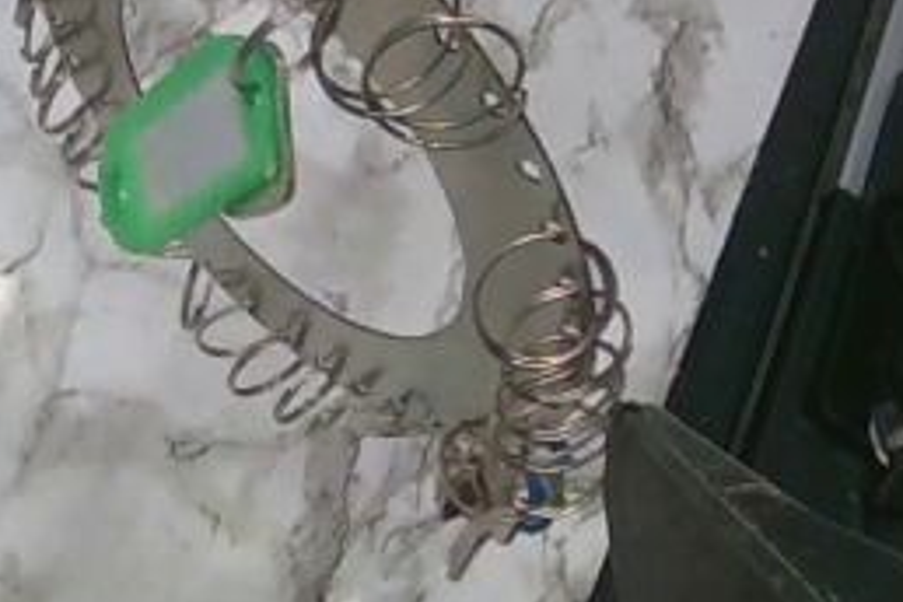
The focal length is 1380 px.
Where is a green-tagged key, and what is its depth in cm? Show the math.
Pixel: (187, 148)
Edge pixels: (161, 73), (225, 214)
Apparent size = √((225 - 161)² + (214 - 73)²) = 155 px
Actual size ≈ 2.2 cm
Depth = focal length × actual size / apparent size = 1380 × 2.2 / 155 = 19.6 cm
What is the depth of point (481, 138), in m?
0.193
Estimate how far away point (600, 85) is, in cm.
50.3
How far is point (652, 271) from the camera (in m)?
0.471
